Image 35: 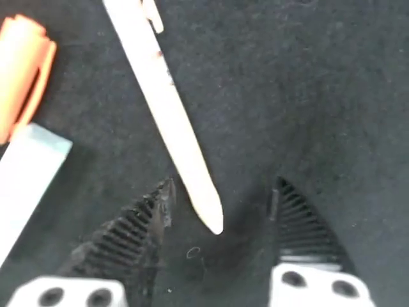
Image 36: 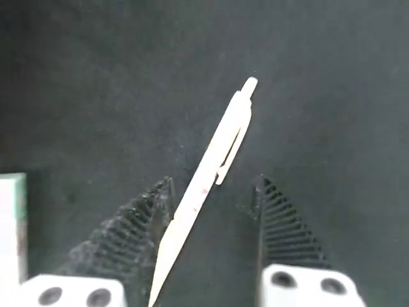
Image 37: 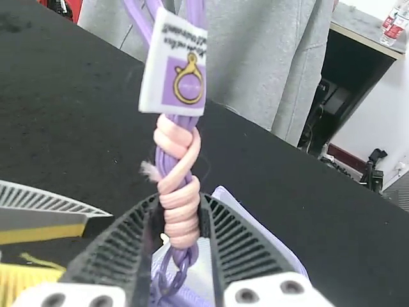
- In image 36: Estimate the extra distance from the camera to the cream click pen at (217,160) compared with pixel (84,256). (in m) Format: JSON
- {"estimate_m": 0.073}
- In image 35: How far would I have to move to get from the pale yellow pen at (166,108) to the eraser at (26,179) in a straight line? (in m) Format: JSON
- {"estimate_m": 0.054}
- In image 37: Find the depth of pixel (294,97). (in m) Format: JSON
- {"estimate_m": 0.546}
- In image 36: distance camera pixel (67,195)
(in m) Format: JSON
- {"estimate_m": 0.143}
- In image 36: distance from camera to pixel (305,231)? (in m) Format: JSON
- {"estimate_m": 0.097}
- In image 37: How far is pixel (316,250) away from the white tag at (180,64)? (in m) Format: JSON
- {"estimate_m": 0.297}
